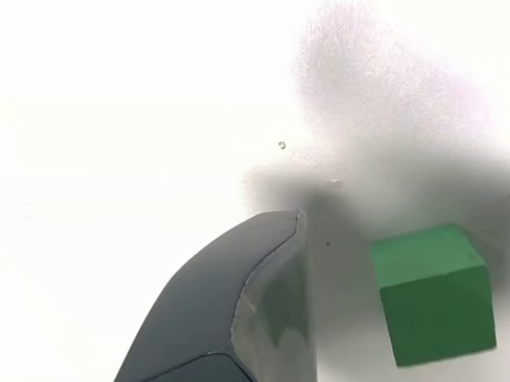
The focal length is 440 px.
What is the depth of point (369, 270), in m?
0.202
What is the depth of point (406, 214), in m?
0.190
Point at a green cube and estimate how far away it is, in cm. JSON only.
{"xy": [431, 275], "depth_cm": 15.7}
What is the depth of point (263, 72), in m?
0.166
